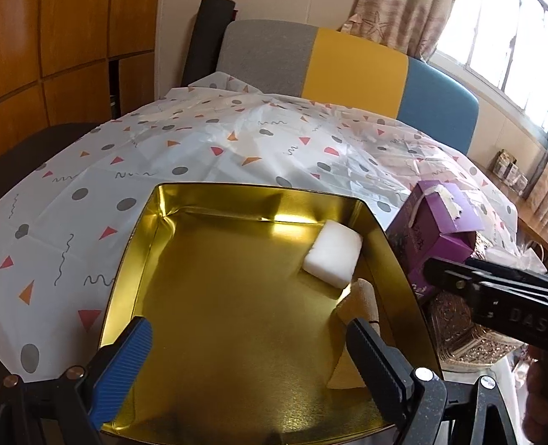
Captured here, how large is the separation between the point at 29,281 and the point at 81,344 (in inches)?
4.98

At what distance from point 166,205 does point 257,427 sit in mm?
277

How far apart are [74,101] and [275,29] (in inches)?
34.59

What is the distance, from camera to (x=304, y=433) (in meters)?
0.16

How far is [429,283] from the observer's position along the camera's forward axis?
0.15 metres

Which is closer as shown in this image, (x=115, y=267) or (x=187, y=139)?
(x=115, y=267)

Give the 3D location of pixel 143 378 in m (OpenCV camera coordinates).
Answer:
(-0.108, 0.131, 0.167)

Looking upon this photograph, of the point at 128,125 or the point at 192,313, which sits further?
the point at 128,125

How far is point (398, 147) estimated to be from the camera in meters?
0.75

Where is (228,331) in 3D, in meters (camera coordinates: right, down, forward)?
(-0.041, 0.101, 0.221)

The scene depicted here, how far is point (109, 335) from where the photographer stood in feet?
0.50

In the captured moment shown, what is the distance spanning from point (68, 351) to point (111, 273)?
0.339 feet

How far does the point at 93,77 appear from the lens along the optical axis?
0.79 metres

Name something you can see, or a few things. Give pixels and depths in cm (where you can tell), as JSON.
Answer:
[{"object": "gold metal tin", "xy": [151, 246], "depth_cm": 27.9}, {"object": "black band", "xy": [374, 321]}, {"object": "purple tissue box", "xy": [438, 225], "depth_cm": 22.2}, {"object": "white foam sponge", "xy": [332, 253], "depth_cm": 29.4}]

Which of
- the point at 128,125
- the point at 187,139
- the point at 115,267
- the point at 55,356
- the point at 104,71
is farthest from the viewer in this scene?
the point at 104,71

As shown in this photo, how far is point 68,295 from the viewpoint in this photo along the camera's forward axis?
204 millimetres

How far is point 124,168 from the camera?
0.40 meters

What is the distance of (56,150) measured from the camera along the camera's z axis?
0.45 m
